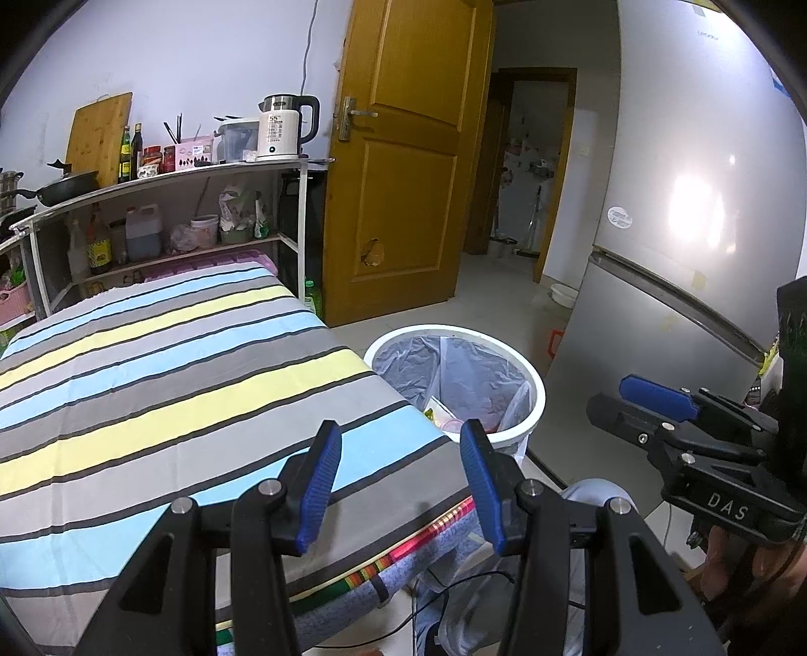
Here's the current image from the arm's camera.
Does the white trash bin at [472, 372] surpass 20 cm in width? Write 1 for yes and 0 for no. 0
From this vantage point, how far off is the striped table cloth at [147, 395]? approximately 22.3 cm
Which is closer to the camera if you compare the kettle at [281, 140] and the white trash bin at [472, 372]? the white trash bin
